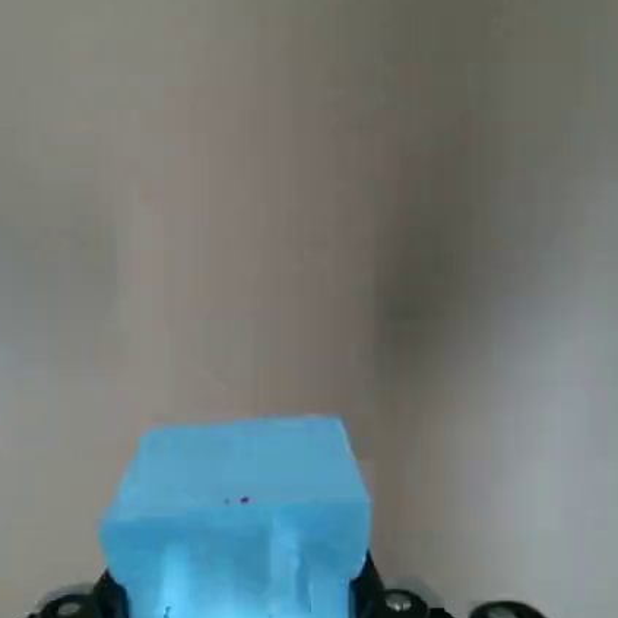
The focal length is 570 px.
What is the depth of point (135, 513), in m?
0.119
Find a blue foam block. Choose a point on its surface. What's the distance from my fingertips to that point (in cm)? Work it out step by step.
Where the fingertips would meet: at (251, 544), depth ≈ 15.6 cm
Blue foam block: at (237, 525), depth ≈ 12.0 cm
Forward = object depth - fingertip depth = 12.0 - 15.6 = -3.6 cm
Right of the fingertips ≈ -0.1 cm
Down from the fingertips ≈ -1.7 cm
Distance = sqrt(forward^2 + right^2 + down^2) = sqrt((-3.6)^2 + (-0.1)^2 + (-1.7)^2) = 4.0 cm
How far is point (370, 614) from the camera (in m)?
0.100
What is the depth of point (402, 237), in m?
0.266
